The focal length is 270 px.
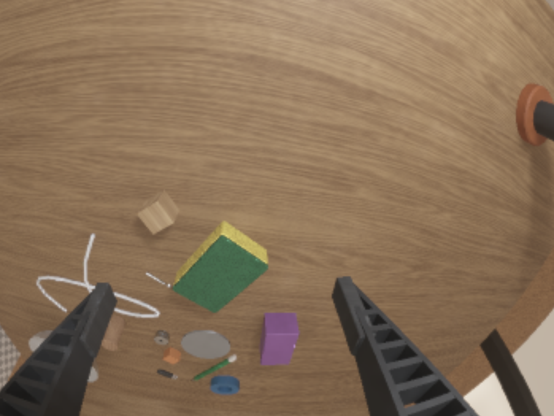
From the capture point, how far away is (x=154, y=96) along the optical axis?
0.23 metres

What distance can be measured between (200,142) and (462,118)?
302mm

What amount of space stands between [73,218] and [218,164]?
0.658 ft

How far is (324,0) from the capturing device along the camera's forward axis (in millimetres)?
204

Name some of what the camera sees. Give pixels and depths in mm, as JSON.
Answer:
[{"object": "block", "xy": [278, 338], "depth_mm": 352}, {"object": "sponge", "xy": [221, 269], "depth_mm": 290}, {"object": "cylinder", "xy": [113, 332], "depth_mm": 331}, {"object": "coaster", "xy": [205, 343], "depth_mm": 402}, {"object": "cube", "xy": [157, 211], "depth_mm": 255}, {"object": "pen", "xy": [215, 367], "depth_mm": 436}]

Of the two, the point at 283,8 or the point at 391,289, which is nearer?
the point at 283,8

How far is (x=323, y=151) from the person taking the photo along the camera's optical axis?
276 mm

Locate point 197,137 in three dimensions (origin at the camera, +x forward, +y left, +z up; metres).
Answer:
(0.255, 0.076, 0.071)

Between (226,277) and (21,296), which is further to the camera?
(21,296)

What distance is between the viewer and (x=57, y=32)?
17.5 centimetres

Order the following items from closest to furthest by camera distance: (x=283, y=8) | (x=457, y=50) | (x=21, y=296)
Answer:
(x=283, y=8), (x=457, y=50), (x=21, y=296)

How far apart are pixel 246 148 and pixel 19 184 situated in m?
0.30

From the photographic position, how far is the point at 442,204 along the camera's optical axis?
32.1 cm

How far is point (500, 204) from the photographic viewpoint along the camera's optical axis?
0.33 m

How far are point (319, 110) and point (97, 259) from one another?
33.1cm

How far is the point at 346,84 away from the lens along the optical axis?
24.5 cm

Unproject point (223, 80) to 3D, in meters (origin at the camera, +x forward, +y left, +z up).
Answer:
(0.232, 0.047, 0.120)

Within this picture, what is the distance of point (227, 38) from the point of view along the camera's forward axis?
0.21 meters
